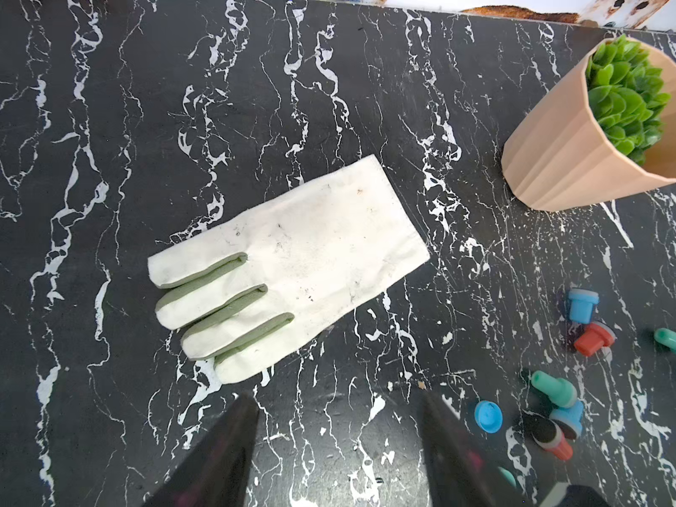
Between pixel (282, 328) and pixel (557, 330), the lens is nearest to pixel (282, 328).
Of pixel (418, 136) and the white glove at (291, 268), the more remote from the camera is pixel (418, 136).
Pixel (271, 148) lies at roughly 0.311 m from the camera.
The distance between the camera and pixel (608, 89) comes out to 0.237 m.
Pixel (611, 470) appears at a camera distance of 0.303 m.
